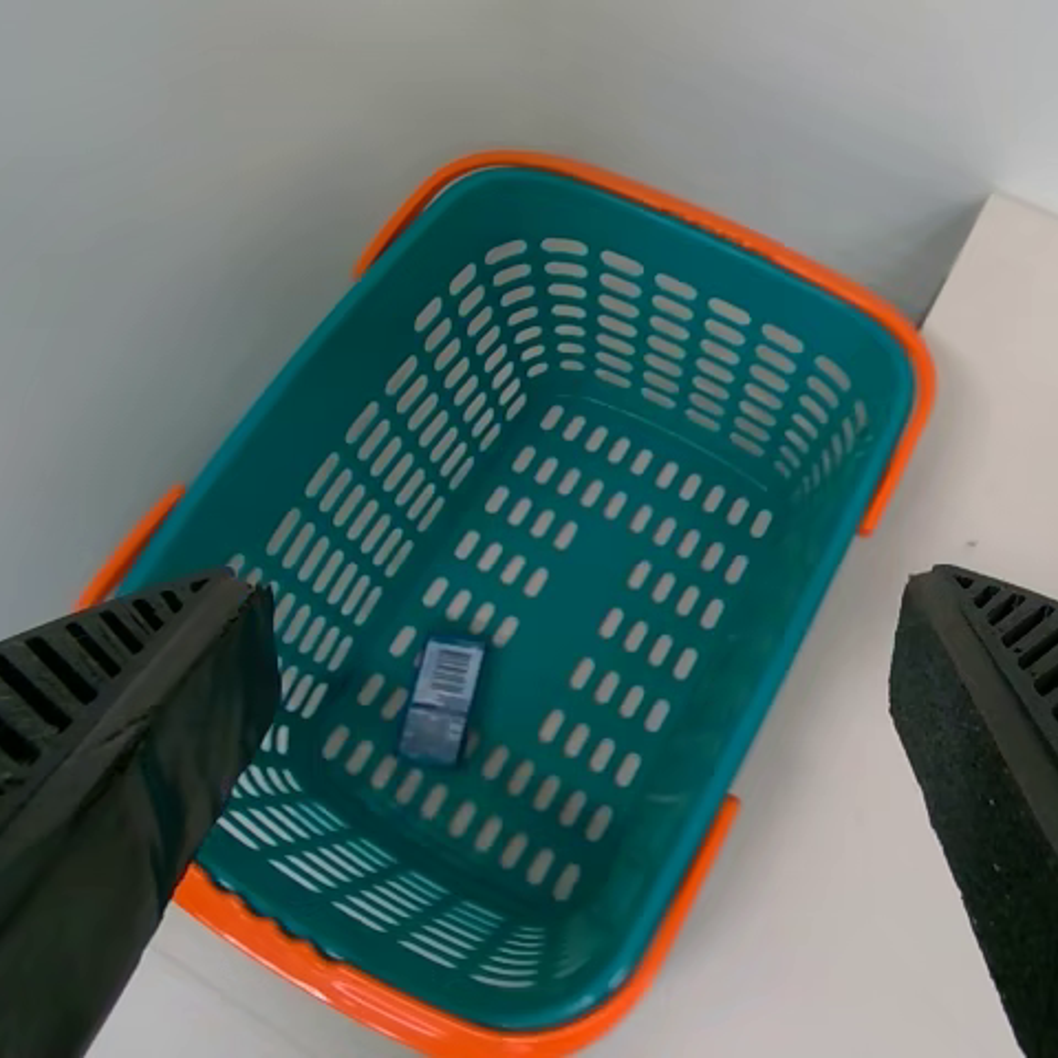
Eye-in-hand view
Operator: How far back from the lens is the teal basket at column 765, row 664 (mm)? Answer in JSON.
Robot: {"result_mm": 350}
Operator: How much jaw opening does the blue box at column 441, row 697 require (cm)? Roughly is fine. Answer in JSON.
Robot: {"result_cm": 4}
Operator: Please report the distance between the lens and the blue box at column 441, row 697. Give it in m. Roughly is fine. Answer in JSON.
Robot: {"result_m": 0.51}
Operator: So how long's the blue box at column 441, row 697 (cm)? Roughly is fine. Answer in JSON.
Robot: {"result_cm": 7}
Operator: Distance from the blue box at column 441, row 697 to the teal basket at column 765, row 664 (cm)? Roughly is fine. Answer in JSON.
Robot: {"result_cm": 24}
